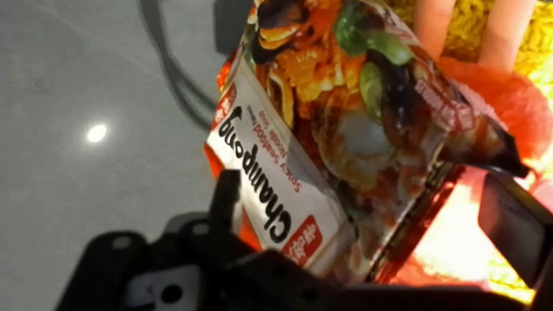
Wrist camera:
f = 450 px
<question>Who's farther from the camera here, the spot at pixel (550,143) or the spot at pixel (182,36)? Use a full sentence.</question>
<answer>Comparing how far the spot at pixel (550,143) and the spot at pixel (182,36) are from the camera, the farther is the spot at pixel (182,36).</answer>
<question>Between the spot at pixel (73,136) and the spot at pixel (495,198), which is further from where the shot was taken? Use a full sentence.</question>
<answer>Of the pair the spot at pixel (495,198) and the spot at pixel (73,136), the one farther out is the spot at pixel (73,136).</answer>
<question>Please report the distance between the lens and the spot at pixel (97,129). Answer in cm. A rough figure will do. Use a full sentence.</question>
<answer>The picture puts the spot at pixel (97,129) at a depth of 32 centimeters.</answer>
